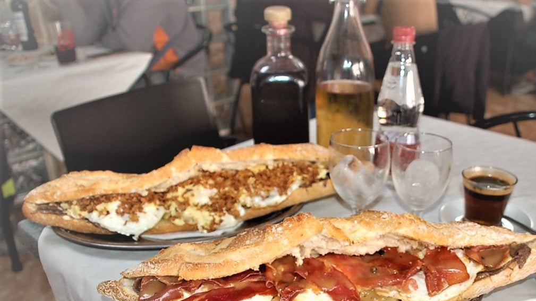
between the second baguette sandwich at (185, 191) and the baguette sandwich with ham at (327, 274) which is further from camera The second baguette sandwich
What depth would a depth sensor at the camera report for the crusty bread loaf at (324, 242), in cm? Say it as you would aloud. Sixty-four centimetres
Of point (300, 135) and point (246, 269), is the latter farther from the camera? No
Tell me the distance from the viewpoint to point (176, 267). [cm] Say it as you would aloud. Sixty-two centimetres
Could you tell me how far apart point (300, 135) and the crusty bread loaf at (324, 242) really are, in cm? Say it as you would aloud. Forty centimetres
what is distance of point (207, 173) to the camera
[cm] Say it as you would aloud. Eighty-three centimetres
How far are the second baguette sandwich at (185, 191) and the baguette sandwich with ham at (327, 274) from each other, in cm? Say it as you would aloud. Twenty-six centimetres
